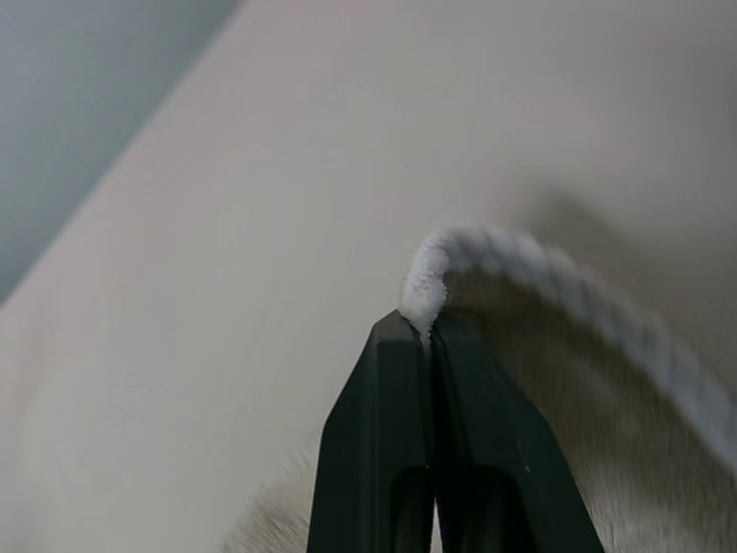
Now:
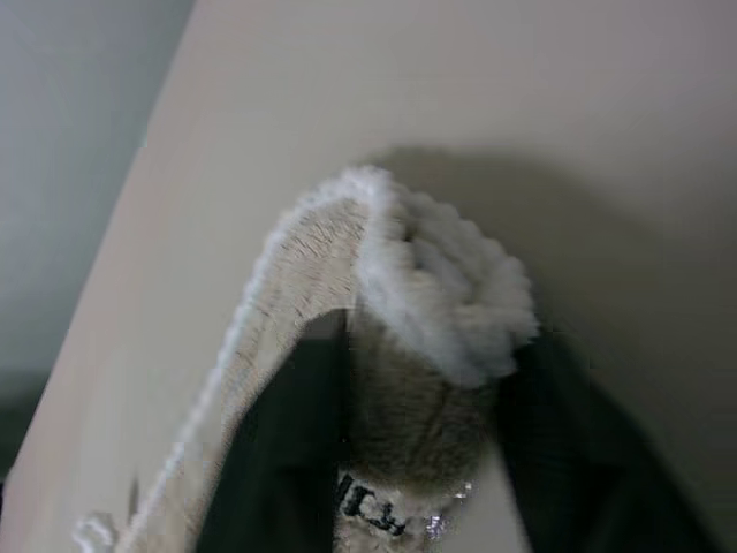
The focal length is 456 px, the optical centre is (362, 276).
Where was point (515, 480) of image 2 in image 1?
on the gripper
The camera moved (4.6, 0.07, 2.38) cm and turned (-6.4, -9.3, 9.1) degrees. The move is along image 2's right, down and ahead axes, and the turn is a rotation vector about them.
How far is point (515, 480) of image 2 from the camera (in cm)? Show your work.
In image 1: it moves with the camera, so can't triangulate
Depth ≈ 6.9 cm
